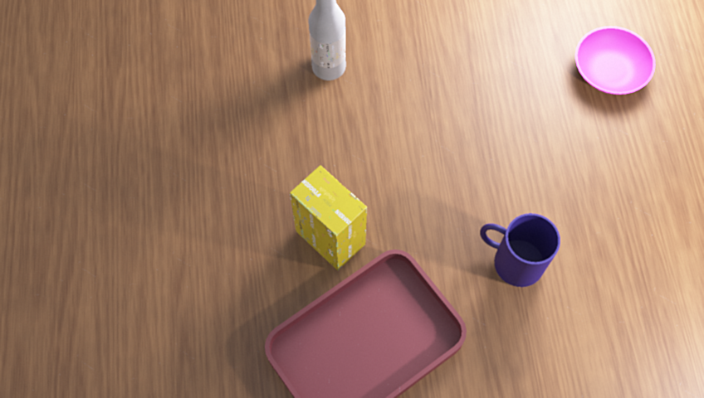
Prompt: Is the point at (428, 350) farther from the camera than the bowl near (614, 60), or is it the other way around? Return JSON.
Response: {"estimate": "bowl near (614, 60)"}

Prompt: Camera distance of the point at (337, 60) (feet)? Return JSON.
Response: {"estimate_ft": 5}

Prompt: What's the length of the vector from the box near (329, 217) to the point at (330, 389) (feet)? Return JSON.
Response: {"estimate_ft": 1}

Prompt: How far away does the tray near (368, 334) sit from the point where this was shot (feet)? Return JSON.
Response: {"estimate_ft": 4}

Prompt: Which of the two, the box near (329, 217) or the point at (700, 143), is further from the camera? Return JSON.
Response: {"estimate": "point at (700, 143)"}

Prompt: What depth would a depth sensor at the camera report for the point at (330, 389) (feet)? Return JSON.
Response: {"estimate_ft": 4}

Prompt: Compute the depth of the mug near (527, 245) in camera coordinates. Use feet. Return JSON.
Response: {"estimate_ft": 4}

Prompt: Range to the point at (424, 363) (feet)? Return JSON.
Response: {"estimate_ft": 4}

